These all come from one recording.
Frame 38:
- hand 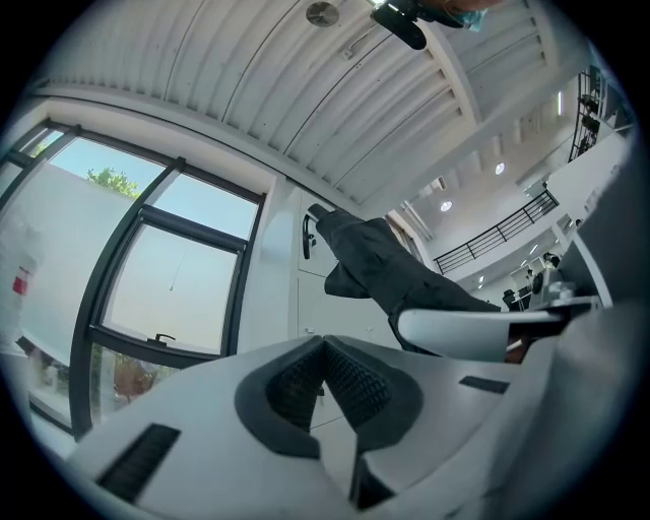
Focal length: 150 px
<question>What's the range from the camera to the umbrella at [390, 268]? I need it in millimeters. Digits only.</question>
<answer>137</answer>
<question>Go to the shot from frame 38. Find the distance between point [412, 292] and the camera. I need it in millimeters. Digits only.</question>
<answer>117</answer>
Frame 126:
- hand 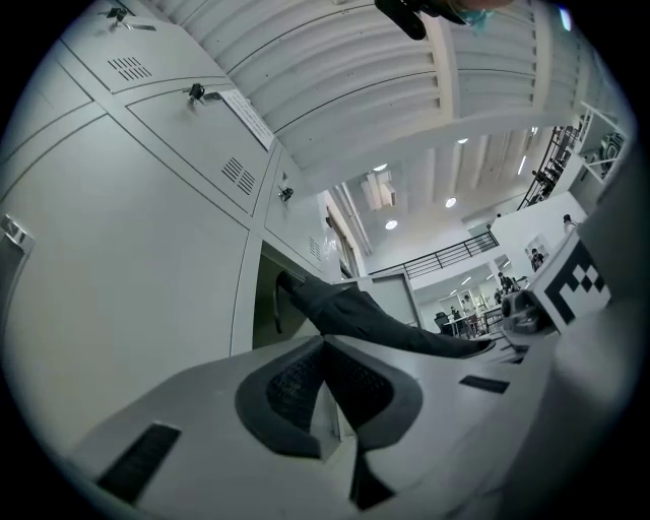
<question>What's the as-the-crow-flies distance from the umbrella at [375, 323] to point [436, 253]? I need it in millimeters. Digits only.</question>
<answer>7189</answer>
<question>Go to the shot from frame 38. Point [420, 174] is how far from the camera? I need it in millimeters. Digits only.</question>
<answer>1412</answer>
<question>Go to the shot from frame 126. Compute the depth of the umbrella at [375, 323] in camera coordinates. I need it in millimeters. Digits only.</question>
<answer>141</answer>
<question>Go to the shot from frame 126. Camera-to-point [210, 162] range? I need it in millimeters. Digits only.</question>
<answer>181</answer>
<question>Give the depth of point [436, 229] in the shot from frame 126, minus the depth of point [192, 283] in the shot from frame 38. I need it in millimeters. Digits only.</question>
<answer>4766</answer>
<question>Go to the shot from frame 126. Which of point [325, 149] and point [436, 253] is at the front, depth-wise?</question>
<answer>point [325, 149]</answer>
